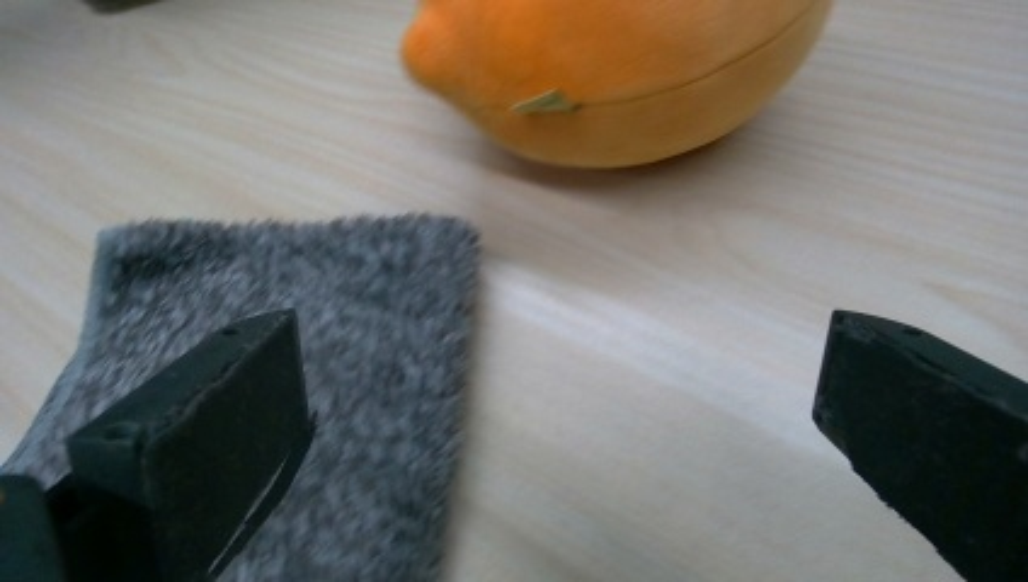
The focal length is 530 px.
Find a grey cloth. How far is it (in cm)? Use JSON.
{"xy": [372, 275], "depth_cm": 16.9}
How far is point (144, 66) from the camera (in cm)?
30.4
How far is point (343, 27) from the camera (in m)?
0.299
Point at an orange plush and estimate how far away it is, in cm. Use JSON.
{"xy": [604, 83], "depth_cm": 15.1}
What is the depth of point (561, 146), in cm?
17.4
